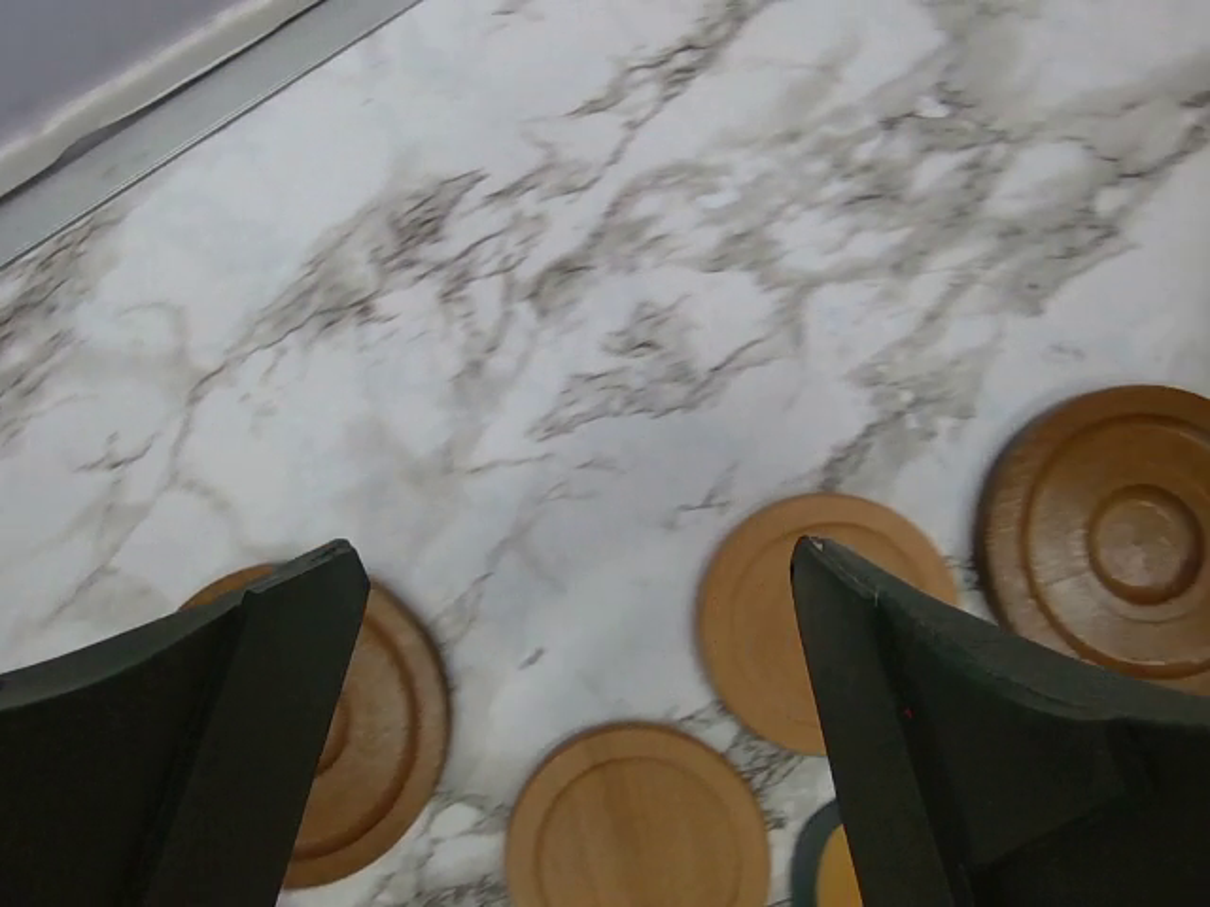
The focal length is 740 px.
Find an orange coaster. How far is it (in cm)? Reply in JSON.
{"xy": [636, 813], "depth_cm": 25.1}
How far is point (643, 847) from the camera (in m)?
0.250
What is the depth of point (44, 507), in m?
0.269
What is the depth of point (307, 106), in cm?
28.0
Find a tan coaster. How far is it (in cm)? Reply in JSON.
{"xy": [388, 735], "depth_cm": 25.2}
